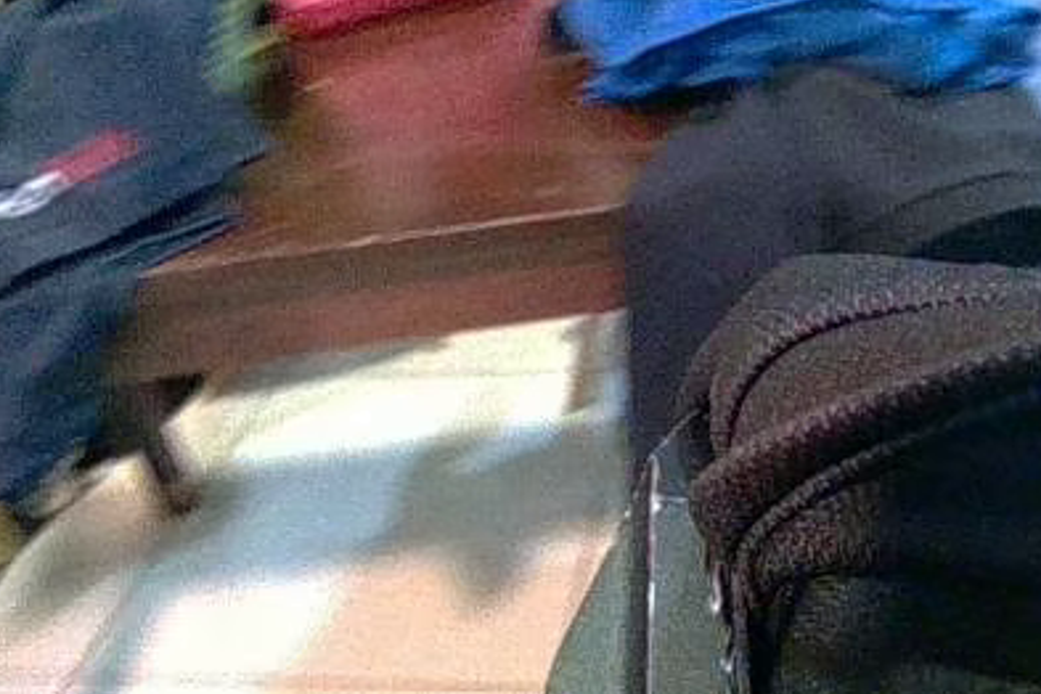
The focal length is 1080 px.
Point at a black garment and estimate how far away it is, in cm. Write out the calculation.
Position in the image: (817, 160)
Opposite edges: (628, 304), (1033, 108)
Apparent span = sqrt((1033 - 628)**2 + (304 - 108)**2) = 450 px
Real span ~ 22.4 cm
Depth = focal length * real span / apparent span = 1080 * 22.4 / 450 = 53.8 cm
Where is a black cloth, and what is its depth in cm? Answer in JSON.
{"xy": [51, 147], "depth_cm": 54.5}
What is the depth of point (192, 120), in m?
0.574
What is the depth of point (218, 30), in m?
0.614
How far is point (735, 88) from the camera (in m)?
0.585
